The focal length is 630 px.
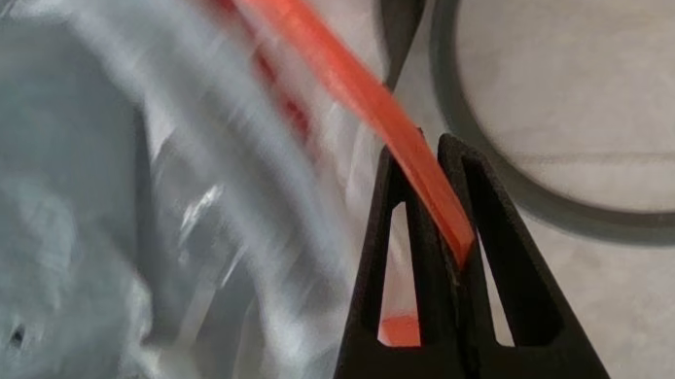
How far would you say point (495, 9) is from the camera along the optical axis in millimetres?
350

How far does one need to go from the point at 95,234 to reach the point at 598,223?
0.309 m

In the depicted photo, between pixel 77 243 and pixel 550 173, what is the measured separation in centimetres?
28.7

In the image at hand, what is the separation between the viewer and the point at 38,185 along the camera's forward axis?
0.829 ft

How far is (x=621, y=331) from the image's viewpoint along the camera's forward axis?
462 mm

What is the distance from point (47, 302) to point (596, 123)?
1.017ft

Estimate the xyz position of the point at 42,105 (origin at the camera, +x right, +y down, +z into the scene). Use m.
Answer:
(-0.121, -0.035, 0.264)

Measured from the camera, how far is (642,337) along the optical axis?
459 mm

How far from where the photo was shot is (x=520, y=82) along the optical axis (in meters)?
0.372

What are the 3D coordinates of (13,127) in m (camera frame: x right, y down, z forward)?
(-0.128, -0.024, 0.255)

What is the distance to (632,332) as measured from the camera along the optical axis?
1.507 ft

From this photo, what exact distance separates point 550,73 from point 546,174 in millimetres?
73

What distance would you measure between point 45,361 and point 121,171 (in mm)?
81

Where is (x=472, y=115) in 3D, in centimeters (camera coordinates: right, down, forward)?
(8.7, -4.8, 39.4)

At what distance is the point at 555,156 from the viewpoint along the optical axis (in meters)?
0.395

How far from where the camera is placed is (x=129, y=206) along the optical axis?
271 mm

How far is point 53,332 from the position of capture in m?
0.249

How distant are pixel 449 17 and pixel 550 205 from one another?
145mm
